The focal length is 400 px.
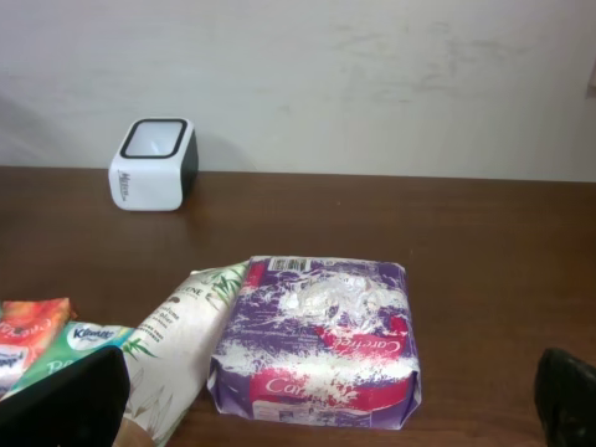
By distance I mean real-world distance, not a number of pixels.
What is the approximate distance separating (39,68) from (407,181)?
1.846 feet

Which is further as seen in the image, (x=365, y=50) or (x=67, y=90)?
(x=67, y=90)

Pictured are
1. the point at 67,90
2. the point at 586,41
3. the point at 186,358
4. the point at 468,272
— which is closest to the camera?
the point at 186,358

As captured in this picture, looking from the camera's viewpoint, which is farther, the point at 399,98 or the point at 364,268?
the point at 399,98

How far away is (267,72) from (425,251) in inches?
12.96

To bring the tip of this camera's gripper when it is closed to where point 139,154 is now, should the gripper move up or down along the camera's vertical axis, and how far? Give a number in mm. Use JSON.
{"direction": "up", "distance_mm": 122}

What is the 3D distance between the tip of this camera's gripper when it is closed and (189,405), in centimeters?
20.7

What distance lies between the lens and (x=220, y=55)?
0.56 metres

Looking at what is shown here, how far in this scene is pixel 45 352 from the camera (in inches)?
11.52

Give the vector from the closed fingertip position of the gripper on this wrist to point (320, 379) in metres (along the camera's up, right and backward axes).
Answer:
(-0.058, 0.008, -0.144)

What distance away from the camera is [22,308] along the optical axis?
1.104 feet

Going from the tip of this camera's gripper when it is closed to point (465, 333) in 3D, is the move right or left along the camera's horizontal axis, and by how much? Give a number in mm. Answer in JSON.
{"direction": "right", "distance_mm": 135}

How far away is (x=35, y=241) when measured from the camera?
47.9 cm

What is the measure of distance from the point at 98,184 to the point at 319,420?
1.666ft

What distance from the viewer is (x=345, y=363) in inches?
9.43

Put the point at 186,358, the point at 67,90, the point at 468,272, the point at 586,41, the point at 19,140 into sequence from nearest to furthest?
the point at 186,358
the point at 468,272
the point at 586,41
the point at 67,90
the point at 19,140

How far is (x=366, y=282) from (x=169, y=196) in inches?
12.69

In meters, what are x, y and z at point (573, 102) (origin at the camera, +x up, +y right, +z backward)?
(0.170, 0.385, -0.534)

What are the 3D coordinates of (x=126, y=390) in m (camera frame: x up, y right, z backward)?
(-0.040, -0.041, -0.100)

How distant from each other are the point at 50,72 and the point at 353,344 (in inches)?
23.79

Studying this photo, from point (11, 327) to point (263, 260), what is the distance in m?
0.20

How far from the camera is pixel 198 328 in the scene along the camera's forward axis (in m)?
0.31

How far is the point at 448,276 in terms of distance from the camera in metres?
0.40

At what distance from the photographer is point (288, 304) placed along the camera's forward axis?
0.28 m

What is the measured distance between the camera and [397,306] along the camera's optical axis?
27.7 centimetres

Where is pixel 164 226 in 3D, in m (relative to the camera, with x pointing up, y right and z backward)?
(-0.004, -0.161, -0.501)
